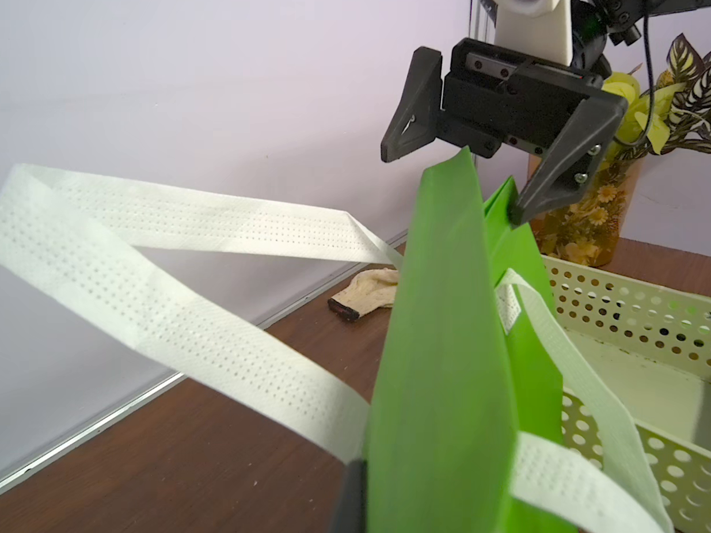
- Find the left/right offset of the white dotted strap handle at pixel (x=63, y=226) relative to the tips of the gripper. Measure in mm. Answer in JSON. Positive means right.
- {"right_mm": -73}
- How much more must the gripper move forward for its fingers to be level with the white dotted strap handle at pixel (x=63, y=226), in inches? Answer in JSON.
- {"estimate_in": 1.0}
